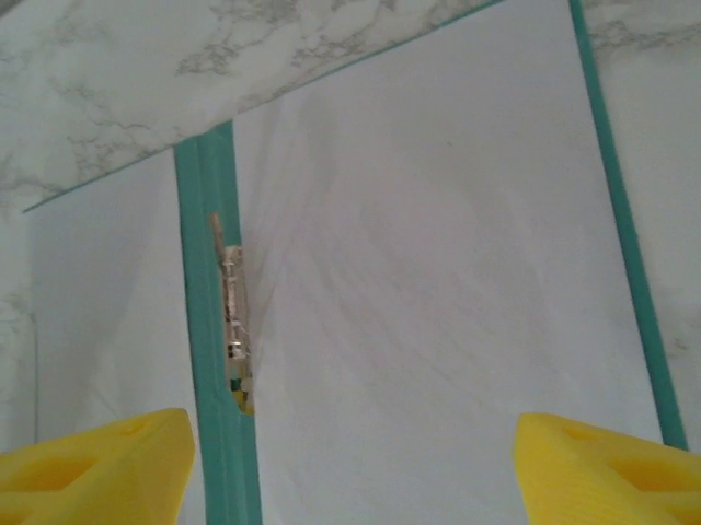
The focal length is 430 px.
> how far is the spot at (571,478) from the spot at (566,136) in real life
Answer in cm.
17.4 centimeters.
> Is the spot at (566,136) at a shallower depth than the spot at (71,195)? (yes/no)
Yes.
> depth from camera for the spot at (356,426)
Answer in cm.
23.8 centimeters.
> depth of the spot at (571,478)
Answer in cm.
7.0 centimeters.
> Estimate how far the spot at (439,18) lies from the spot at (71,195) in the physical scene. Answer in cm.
35.4 centimeters.
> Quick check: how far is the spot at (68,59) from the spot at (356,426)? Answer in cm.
44.5 centimeters.
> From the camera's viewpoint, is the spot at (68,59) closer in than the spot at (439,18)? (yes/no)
No.
